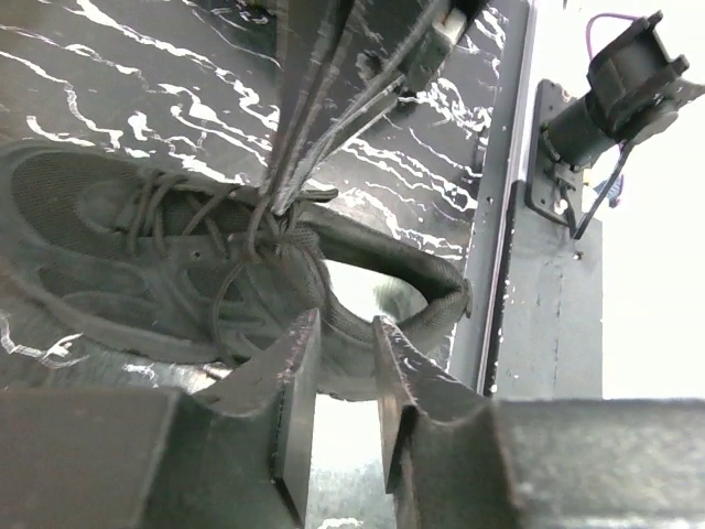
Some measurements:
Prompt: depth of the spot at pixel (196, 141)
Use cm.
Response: Roughly 32.4 cm.

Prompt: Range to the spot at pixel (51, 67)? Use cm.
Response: Roughly 30.0 cm.

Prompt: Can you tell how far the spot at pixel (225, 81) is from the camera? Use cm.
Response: Roughly 35.2 cm.

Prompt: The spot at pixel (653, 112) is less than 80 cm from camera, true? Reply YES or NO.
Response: YES.

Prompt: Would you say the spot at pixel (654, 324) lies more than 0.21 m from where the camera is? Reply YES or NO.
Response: YES.

